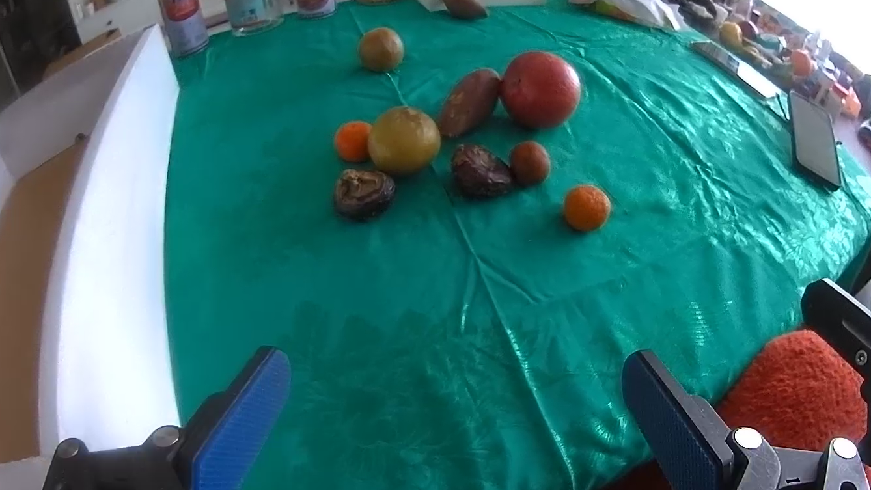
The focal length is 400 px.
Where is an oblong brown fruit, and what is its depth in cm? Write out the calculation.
Location: (469, 102)
Opposite edges: (451, 90), (486, 119)
Apparent span = √((486 − 451)² + (119 − 90)²) = 45 px
Real span ≈ 3.7 cm
Distance = focal length × real span / apparent span = 400 × 3.7 / 45 = 32.9 cm
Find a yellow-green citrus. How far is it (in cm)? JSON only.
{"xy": [404, 141], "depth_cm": 26.3}
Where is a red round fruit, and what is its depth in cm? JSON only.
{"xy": [541, 90], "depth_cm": 29.6}
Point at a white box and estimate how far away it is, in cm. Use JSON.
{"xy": [114, 209], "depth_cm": 17.6}
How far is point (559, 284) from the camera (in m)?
0.236
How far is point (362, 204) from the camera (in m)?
0.251
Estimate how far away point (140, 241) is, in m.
0.204
